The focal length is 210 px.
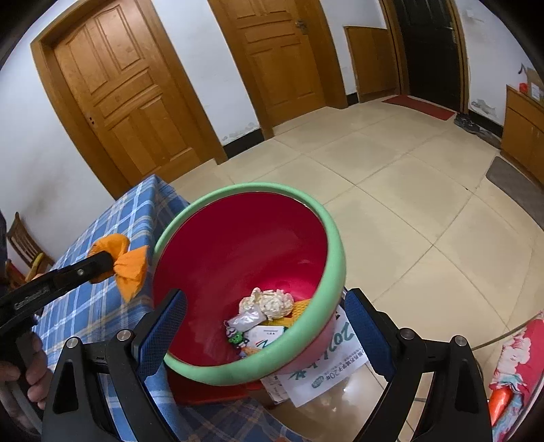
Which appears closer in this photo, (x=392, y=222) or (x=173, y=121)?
(x=392, y=222)

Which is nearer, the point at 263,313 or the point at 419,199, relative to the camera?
the point at 263,313

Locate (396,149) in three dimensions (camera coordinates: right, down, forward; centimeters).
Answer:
(82.7, -53.7, 108.4)

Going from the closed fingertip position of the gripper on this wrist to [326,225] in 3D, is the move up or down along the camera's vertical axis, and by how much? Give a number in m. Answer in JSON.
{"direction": "up", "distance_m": 0.043}

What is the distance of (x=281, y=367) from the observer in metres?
0.123

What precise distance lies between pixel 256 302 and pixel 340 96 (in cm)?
205.5

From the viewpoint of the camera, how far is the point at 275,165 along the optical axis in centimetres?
133.0

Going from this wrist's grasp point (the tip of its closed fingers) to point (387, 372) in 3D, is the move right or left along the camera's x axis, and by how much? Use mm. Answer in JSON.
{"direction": "right", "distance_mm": 43}

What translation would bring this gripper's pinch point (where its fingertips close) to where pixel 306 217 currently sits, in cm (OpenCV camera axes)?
(4.4, -5.5, 11.4)

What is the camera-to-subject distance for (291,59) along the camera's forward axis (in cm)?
142.2

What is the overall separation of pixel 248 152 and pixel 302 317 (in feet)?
5.297

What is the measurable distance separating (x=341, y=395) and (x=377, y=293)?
360mm

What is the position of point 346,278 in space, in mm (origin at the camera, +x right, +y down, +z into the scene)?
(279, 159, 692)

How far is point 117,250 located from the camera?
0.164 meters

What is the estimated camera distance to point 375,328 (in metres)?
0.072

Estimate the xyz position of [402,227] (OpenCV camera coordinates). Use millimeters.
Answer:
(553, -21, 737)

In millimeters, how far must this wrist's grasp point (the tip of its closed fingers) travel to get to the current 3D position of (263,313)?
260

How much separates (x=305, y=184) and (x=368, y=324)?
1.088 m

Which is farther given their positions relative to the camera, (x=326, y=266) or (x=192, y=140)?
(x=192, y=140)

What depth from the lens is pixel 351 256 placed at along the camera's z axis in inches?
29.25

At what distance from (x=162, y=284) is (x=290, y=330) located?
7.77 inches

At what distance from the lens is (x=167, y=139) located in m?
1.473

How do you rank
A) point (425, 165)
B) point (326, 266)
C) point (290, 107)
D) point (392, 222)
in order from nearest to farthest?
point (326, 266) < point (392, 222) < point (425, 165) < point (290, 107)

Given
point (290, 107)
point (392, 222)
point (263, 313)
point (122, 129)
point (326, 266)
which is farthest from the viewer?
point (290, 107)

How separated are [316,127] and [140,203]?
1601 mm

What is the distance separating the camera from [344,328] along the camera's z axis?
0.332m

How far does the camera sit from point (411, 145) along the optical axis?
3.520ft
